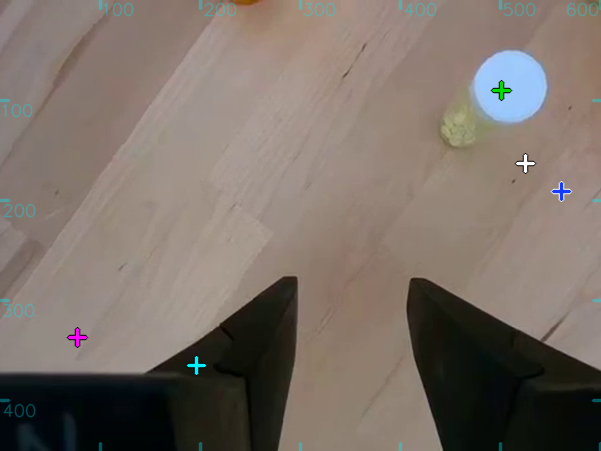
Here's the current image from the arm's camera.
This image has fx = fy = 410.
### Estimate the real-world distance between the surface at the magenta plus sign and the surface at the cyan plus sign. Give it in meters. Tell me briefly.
0.196 m or so.

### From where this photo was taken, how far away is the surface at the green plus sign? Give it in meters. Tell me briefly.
The surface at the green plus sign sits about 0.146 m away.

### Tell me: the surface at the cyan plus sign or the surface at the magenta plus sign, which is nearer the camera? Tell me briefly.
The surface at the cyan plus sign is closest.

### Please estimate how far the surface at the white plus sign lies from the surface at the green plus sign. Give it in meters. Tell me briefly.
Best guess: 0.075 m.

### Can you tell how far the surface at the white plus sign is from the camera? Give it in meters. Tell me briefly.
0.204 m.

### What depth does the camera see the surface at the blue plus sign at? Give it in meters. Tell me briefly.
Maybe 0.203 m.

